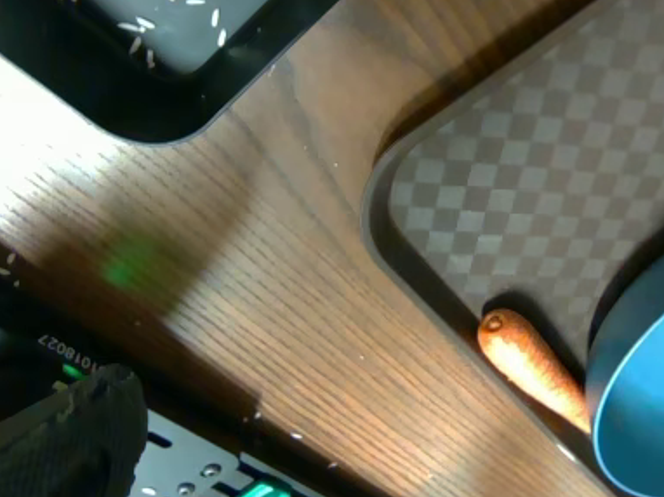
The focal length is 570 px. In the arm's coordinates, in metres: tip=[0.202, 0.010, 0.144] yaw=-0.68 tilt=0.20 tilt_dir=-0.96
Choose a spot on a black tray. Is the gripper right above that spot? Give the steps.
Black tray: at (152, 105)
Where the gripper would land: (331, 94)
Error right in the picture ~ -0.063 m
Error up in the picture ~ 0.005 m
Picture right, in the arm's axes = (cos(yaw), sin(yaw)) = (cos(-0.68), sin(-0.68)) = (0.778, -0.629)
Picture up, in the arm's axes = (-sin(yaw), cos(yaw)) = (0.629, 0.778)
Move = error right * picture right + error up * picture up = -0.063 * (0.778, -0.629) + 0.005 * (0.629, 0.778) = (-0.046, 0.044) m
New position = tip + move = (0.202, 0.010) + (-0.046, 0.044) = (0.156, 0.054) m
Distance to move = sqrt((-0.046)**2 + 0.044**2) = 0.064 m
Lined up (within 0.02 m)? 0.064 >= 0.02, so no
